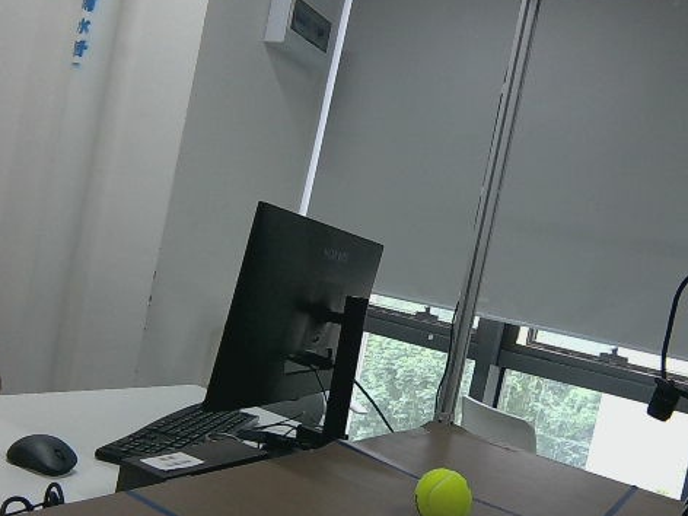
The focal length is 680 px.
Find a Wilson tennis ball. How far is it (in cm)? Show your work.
Location: (440, 491)
Opposite edges: (414, 498), (471, 498)
Apparent size = 471 - 414 = 57 px
Actual size ≈ 6.7 cm
Depth = focal length · actual size / apparent size = 680 · 6.7 / 57 = 79.9 cm
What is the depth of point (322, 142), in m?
2.797
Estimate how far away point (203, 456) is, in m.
0.982
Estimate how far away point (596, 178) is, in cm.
238.0
